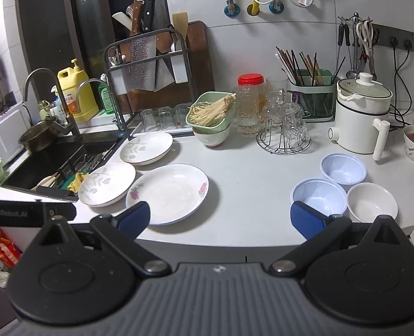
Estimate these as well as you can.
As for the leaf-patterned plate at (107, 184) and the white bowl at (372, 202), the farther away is the leaf-patterned plate.
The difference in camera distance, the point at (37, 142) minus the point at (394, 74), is 32.7 cm.
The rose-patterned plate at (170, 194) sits 52.1 cm from the camera.
